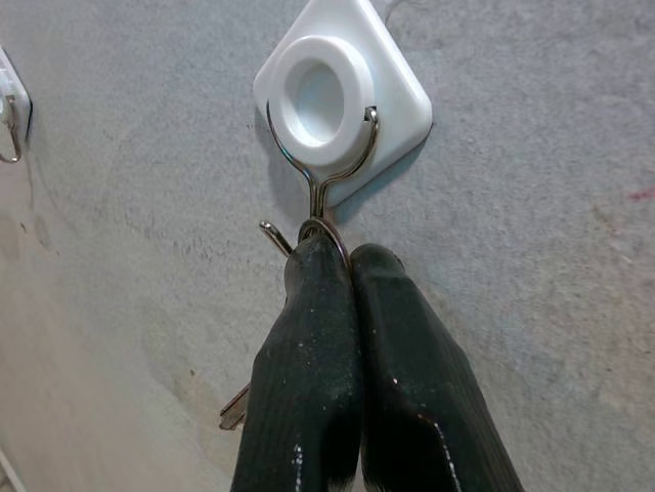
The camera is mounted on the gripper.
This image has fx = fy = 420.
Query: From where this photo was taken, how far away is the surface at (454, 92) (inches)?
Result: 3.3 in
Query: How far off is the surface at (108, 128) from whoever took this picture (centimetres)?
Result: 18.1 cm
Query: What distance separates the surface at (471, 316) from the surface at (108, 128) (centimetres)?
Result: 16.9 cm
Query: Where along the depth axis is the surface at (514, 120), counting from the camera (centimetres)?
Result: 7.9 cm
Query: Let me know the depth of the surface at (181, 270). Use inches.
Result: 6.9 in
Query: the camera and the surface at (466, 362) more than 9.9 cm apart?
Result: nope
